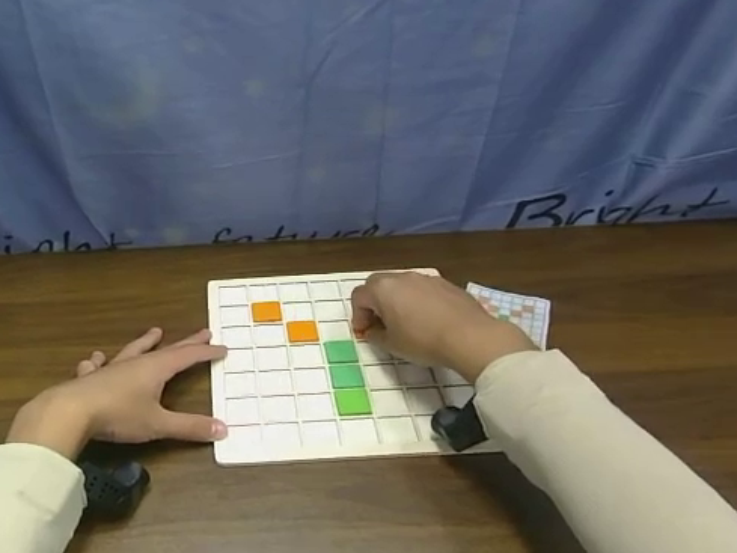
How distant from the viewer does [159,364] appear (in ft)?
1.71

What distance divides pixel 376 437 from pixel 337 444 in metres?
0.03

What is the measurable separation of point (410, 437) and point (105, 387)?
235 mm

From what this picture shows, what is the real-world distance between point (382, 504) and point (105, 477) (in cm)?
19.4

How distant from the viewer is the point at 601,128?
0.72 metres

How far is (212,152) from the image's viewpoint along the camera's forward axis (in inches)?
24.85

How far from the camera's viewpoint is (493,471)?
547 millimetres

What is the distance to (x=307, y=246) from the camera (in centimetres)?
74.1

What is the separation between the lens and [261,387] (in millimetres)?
577

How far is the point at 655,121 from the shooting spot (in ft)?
2.42

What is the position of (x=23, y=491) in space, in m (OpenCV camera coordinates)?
(-0.202, 0.142, 0.386)

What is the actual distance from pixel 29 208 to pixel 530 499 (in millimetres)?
515

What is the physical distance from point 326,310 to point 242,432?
0.16m

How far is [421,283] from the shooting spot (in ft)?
1.82

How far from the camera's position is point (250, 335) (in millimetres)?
620

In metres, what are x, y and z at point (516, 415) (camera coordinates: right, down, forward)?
(0.087, 0.093, 0.455)

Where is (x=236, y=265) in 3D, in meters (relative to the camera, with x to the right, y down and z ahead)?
(-0.131, -0.012, 0.703)

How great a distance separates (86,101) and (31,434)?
304 mm
